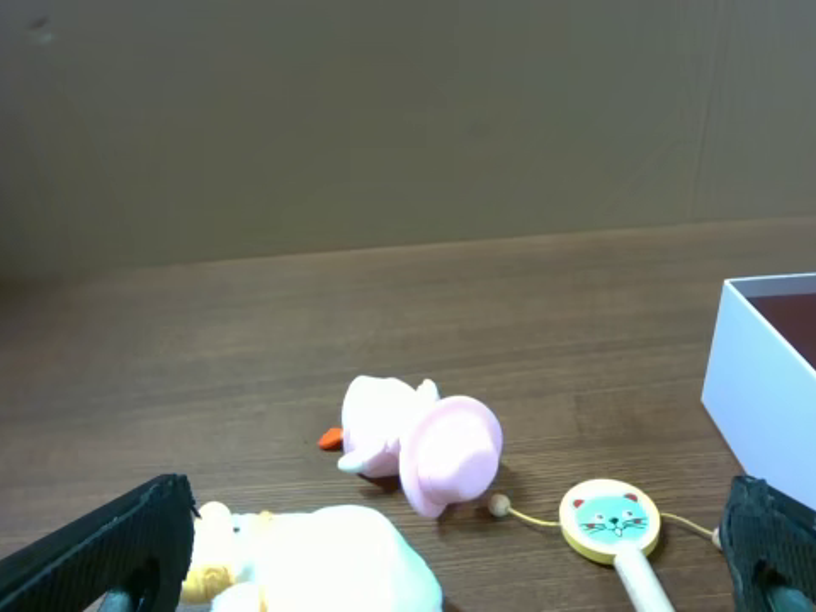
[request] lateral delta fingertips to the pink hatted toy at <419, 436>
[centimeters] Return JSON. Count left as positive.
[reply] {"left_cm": 2.1}
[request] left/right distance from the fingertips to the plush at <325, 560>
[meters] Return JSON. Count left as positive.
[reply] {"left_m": 0.051}
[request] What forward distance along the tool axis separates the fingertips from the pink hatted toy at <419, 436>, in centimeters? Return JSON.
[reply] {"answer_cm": 15.2}
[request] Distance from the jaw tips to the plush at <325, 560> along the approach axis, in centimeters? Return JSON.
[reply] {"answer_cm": 7.6}
